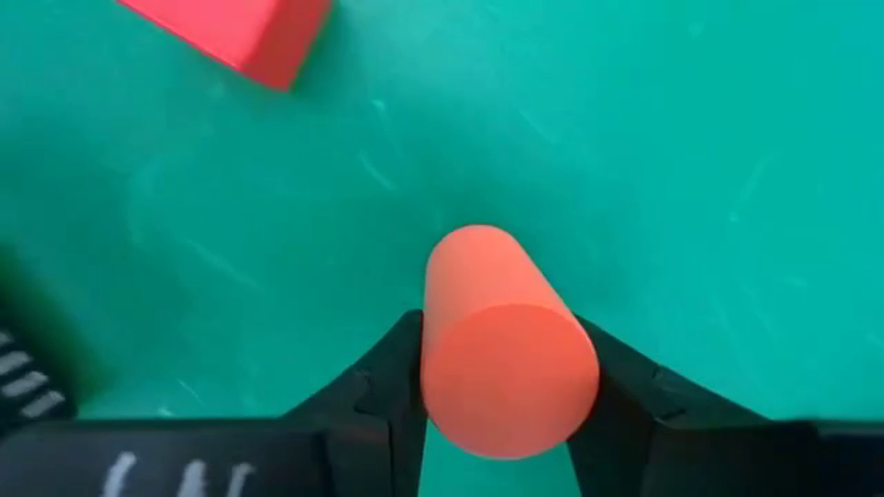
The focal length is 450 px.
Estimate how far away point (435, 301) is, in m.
0.090
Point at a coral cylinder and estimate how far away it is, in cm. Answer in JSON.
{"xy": [507, 347], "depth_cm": 7.4}
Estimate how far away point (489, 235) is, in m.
0.116
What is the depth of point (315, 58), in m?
0.115
